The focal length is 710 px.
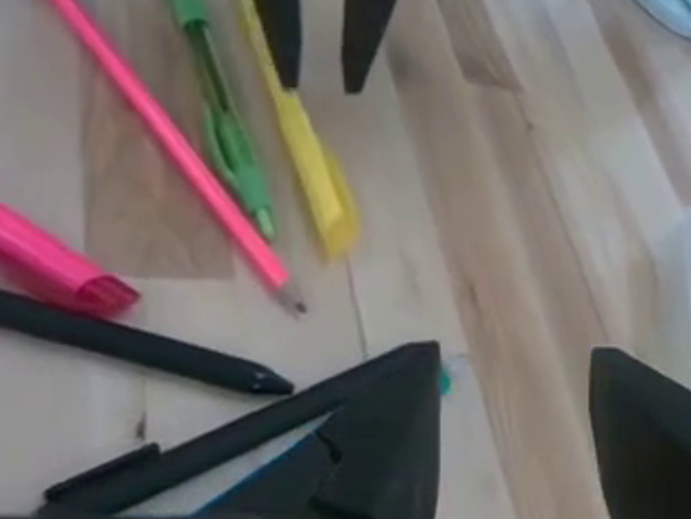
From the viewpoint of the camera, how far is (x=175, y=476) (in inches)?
8.06

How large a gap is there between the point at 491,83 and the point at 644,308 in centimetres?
14.0

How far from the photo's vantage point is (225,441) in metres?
0.214

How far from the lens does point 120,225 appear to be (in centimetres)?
24.4

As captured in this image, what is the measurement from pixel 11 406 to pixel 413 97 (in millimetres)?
213

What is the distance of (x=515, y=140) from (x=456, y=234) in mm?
79

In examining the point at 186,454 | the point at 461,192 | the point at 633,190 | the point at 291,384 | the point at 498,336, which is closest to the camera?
the point at 186,454

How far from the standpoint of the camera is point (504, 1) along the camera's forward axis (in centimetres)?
41.3

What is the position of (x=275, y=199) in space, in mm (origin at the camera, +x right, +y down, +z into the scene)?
(-25, -23, 274)

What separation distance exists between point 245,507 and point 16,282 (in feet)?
0.593

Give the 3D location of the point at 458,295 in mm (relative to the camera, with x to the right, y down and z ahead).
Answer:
(46, 15, 286)

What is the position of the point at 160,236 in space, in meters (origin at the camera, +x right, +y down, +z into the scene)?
(-0.060, -0.008, 0.247)

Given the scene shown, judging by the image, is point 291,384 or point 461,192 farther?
point 461,192

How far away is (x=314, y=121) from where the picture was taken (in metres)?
0.302

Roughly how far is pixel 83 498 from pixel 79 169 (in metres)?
0.108

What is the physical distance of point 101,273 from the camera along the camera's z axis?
0.729 feet

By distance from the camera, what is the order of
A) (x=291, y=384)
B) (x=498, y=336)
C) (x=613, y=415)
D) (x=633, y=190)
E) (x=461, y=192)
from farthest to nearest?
1. (x=633, y=190)
2. (x=461, y=192)
3. (x=498, y=336)
4. (x=291, y=384)
5. (x=613, y=415)

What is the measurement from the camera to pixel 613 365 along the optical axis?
9.5 cm

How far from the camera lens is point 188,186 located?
261mm

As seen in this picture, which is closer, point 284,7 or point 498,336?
point 284,7

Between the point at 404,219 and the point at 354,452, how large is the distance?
227 millimetres

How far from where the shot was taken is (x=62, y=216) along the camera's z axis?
0.778ft
